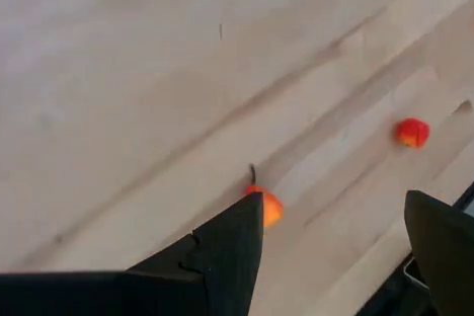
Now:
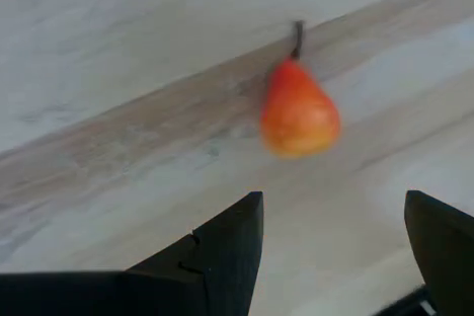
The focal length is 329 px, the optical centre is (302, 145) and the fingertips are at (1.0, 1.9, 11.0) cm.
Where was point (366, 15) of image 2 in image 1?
[282, 150]
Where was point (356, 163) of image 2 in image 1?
[302, 223]
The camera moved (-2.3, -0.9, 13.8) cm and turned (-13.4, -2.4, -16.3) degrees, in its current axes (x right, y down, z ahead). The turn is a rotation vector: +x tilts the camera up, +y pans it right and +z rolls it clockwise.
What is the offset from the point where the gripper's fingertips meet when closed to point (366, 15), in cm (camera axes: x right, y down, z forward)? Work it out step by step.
Same point in image 1: (282, 150)
Lens distortion: small
With the camera's turn undone = (282, 150) rotated by (13.4, 2.4, 16.3) degrees = (306, 69)
Disparity in x = 306 - 366 = -60 px
Pixels from centre = 306 - 302 = 4 px
Depth = (focal length * move right - pixels from centre * move ahead) / disparity = (329 * (-2.3) - 4 * 13.8) / (-60) = (-756.7 - 55.2) / (-60) = -811.9 / (-60) = 13.5 cm
Right of the camera = (x - centre x) * depth / focal length = (366 - 302) * 13.5 / 329 = 2.6 cm
Down from the camera = (y - centre y) * depth / focal length = (15 - 145) * 13.5 / 329 = -5.3 cm
Offset = (right, down, depth) - fingertips = (2.6, -5.3, 13.5) - (1.0, 1.9, 11.0) = (1.6, -7.2, 2.5) cm
Between the fingers? no
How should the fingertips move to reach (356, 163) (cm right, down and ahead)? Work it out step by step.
Same point in image 1: (302, 223)
Lens distortion: small
With the camera's turn undone = (302, 223) rotated by (13.4, 2.4, 16.3) degrees = (305, 145)
Disparity in x = 305 - 356 = -51 px
Pixels from centre = 305 - 302 = 3 px
Depth = (focal length * move right - pixels from centre * move ahead) / disparity = (329 * (-2.3) - 3 * 13.8) / (-51) = (-756.7 - 41.4) / (-51) = -798.1 / (-51) = 15.6 cm
Right of the camera = (x - centre x) * depth / focal length = (356 - 302) * 15.6 / 329 = 2.6 cm
Down from the camera = (y - centre y) * depth / focal length = (163 - 145) * 15.6 / 329 = 0.9 cm
Offset = (right, down, depth) - fingertips = (2.6, 0.9, 15.6) - (1.0, 1.9, 11.0) = (1.6, -1.0, 4.6) cm
Between the fingers? no
